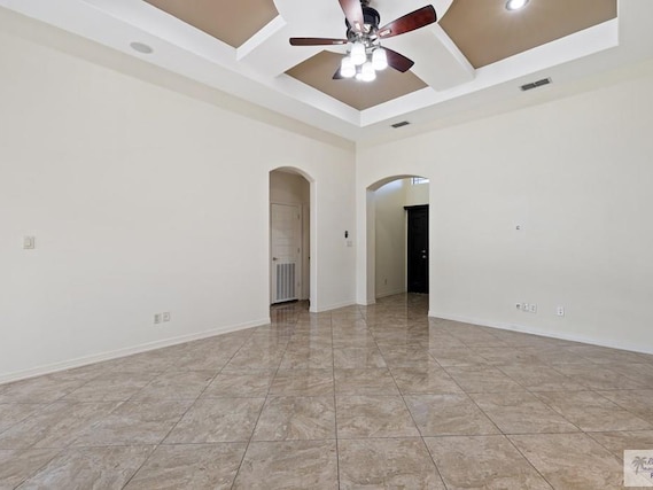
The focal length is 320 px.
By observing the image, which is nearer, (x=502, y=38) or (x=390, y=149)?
(x=502, y=38)

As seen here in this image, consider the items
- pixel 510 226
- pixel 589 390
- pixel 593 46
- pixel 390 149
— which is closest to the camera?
pixel 589 390

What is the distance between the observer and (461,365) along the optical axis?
10.9 feet

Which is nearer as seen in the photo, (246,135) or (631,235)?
(631,235)

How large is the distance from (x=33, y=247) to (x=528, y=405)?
4711 millimetres

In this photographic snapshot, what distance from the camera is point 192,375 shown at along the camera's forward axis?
10.5ft

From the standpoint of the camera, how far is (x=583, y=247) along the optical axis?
3.93 meters

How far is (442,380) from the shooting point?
297 centimetres

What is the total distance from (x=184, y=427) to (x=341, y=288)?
14.2 ft

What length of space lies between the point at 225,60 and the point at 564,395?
493 cm

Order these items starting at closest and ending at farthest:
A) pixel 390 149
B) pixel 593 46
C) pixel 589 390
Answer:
1. pixel 589 390
2. pixel 593 46
3. pixel 390 149

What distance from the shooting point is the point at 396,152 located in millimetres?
6020

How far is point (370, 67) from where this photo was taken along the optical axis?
10.5 ft

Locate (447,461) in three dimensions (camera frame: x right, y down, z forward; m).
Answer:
(0.73, 1.30, 1.86)

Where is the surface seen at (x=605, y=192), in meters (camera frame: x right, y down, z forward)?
(3.47, -0.66, 3.76)

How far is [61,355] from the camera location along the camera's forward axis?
11.1 feet

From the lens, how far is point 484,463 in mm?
1842

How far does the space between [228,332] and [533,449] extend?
3.84 m

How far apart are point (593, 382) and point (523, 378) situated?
596 mm

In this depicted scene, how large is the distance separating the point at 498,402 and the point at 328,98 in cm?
471

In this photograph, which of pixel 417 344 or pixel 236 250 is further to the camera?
pixel 236 250

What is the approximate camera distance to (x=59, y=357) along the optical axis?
3.37 meters

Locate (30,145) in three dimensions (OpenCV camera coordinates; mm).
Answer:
(-2848, -965, 3205)
